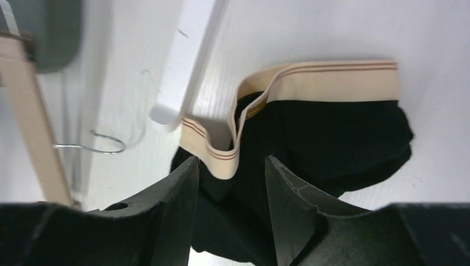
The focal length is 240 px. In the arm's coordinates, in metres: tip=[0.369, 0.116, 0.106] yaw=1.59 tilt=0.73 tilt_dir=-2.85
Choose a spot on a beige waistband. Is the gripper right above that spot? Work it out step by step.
Beige waistband: at (337, 81)
Spot straight below the gripper: (252, 135)
Gap right in the picture: about 0.074 m
Gap up in the picture: about 0.050 m
Picture right, in the arm's axes = (cos(yaw), sin(yaw)) = (cos(1.59), sin(1.59)) = (-0.019, 1.000)
Picture up, in the arm's axes = (-sin(yaw), cos(yaw)) = (-1.000, -0.019)
Move = gap right * picture right + gap up * picture up = 0.074 * (-0.019, 1.000) + 0.050 * (-1.000, -0.019) = (-0.051, 0.073) m
Target = tip + move = (0.369, 0.116) + (-0.051, 0.073) = (0.318, 0.189) m
Distance to move = sqrt((-0.051)^2 + 0.073^2) = 0.089 m
Lined up (within 0.02 m)? 0.089 >= 0.02, so no
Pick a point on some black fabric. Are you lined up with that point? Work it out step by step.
Black fabric: at (338, 141)
Spot straight below the gripper: (252, 135)
Gap right in the picture: about 0.074 m
Gap up in the picture: about 0.001 m
Picture right, in the arm's axes = (cos(yaw), sin(yaw)) = (cos(1.59), sin(1.59)) = (-0.019, 1.000)
Picture up, in the arm's axes = (-sin(yaw), cos(yaw)) = (-1.000, -0.019)
Move = gap right * picture right + gap up * picture up = 0.074 * (-0.019, 1.000) + 0.001 * (-1.000, -0.019) = (-0.002, 0.074) m
Target = tip + move = (0.369, 0.116) + (-0.002, 0.074) = (0.367, 0.190) m
Distance to move = sqrt((-0.002)^2 + 0.074^2) = 0.074 m
Lined up (within 0.02 m)? 0.074 >= 0.02, so no
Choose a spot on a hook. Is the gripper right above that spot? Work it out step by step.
Hook: at (93, 133)
Spot straight below the gripper: (252, 135)
Gap right in the picture: about -0.204 m
Gap up in the picture: about -0.010 m
Picture right, in the arm's axes = (cos(yaw), sin(yaw)) = (cos(1.59), sin(1.59)) = (-0.019, 1.000)
Picture up, in the arm's axes = (-sin(yaw), cos(yaw)) = (-1.000, -0.019)
Move = gap right * picture right + gap up * picture up = -0.204 * (-0.019, 1.000) + (-0.010) * (-1.000, -0.019) = (0.014, -0.204) m
Target = tip + move = (0.369, 0.116) + (0.014, -0.204) = (0.383, -0.088) m
Distance to move = sqrt(0.014^2 + (-0.204)^2) = 0.204 m
Lined up (within 0.02 m)? 0.204 >= 0.02, so no
